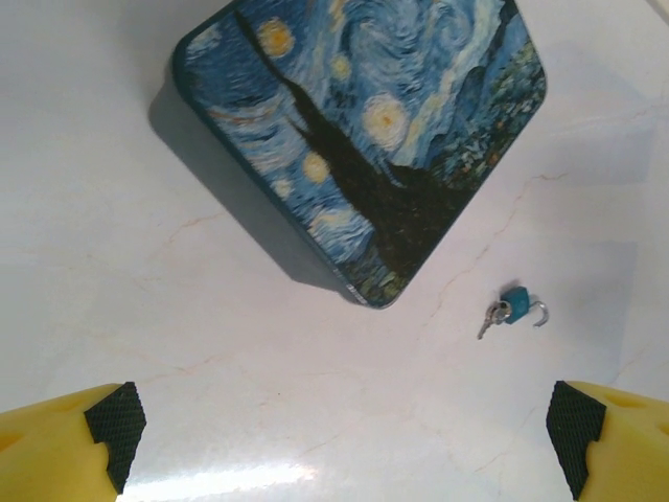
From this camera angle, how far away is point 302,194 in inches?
6.08

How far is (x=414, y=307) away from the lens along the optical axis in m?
0.288

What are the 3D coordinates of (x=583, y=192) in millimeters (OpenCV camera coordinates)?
(243, -56, 399)

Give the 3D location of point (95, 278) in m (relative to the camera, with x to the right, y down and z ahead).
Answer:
(-0.109, 0.013, 0.185)

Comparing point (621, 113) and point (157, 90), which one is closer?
point (157, 90)

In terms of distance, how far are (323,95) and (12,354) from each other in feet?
0.548

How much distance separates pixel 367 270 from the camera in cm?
17.2

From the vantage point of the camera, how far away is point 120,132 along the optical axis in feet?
0.613

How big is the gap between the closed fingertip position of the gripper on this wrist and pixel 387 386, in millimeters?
198

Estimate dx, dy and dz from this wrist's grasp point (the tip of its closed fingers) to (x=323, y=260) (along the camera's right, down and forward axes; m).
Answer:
(-0.006, -0.031, 0.071)

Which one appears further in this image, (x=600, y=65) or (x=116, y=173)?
(x=600, y=65)

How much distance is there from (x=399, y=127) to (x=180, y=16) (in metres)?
0.121

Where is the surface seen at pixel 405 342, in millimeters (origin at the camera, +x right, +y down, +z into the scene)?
(49, 64, 286)

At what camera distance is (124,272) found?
0.627 feet

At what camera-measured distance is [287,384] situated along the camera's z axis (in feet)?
0.786

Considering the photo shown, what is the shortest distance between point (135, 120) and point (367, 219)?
118 mm

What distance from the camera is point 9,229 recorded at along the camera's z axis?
0.550 feet

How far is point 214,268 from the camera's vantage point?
0.700 feet

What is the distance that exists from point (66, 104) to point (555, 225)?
0.379 m

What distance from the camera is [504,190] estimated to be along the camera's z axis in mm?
333

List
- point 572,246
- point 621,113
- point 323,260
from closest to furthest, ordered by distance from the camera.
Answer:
point 323,260, point 572,246, point 621,113

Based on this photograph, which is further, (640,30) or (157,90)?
(640,30)

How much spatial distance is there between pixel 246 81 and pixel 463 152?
110mm

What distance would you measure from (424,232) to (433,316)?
127mm

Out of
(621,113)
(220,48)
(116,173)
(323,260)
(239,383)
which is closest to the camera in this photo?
(220,48)

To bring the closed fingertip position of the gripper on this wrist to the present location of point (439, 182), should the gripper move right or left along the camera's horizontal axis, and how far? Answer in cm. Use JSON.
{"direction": "right", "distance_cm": 4.7}

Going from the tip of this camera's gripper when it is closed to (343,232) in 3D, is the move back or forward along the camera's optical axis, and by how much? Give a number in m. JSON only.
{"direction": "forward", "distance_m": 0.071}
